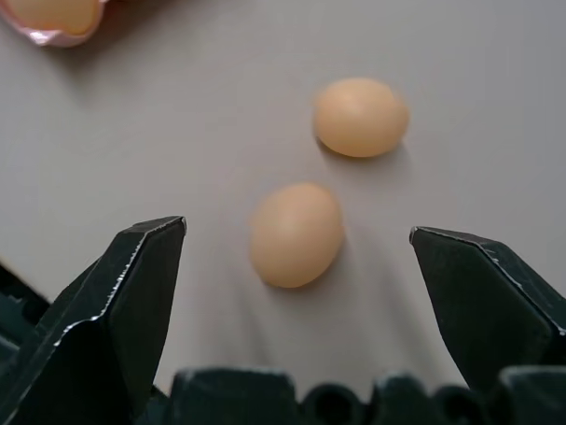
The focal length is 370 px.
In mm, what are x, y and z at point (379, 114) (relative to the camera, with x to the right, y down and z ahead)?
(43, -44, 167)

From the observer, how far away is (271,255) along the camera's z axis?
146mm

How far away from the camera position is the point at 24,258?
0.542ft

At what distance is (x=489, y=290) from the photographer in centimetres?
7.0

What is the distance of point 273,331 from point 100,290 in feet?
0.35

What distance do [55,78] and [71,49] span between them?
0.02 meters

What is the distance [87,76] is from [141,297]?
0.17 meters

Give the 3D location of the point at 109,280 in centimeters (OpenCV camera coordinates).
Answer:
(-2.9, 1.1, 6.1)

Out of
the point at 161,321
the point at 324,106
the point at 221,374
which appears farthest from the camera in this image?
the point at 324,106

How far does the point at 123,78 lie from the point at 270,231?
12.1 centimetres

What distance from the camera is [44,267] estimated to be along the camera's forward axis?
0.539 ft

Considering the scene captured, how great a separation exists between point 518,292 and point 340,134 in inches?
4.72

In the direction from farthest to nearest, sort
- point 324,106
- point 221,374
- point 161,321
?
1. point 324,106
2. point 161,321
3. point 221,374

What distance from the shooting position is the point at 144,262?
6.8 centimetres

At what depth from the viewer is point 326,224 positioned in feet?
0.48

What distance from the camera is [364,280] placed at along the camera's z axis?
0.17 meters

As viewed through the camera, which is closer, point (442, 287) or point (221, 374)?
point (221, 374)

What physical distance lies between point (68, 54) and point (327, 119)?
0.472ft

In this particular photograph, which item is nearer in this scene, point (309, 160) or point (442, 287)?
point (442, 287)

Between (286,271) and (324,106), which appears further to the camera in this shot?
(324,106)

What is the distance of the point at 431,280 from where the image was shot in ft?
0.30

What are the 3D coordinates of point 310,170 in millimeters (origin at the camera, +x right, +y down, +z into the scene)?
(14, -21, 186)

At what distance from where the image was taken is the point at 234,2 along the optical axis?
217mm
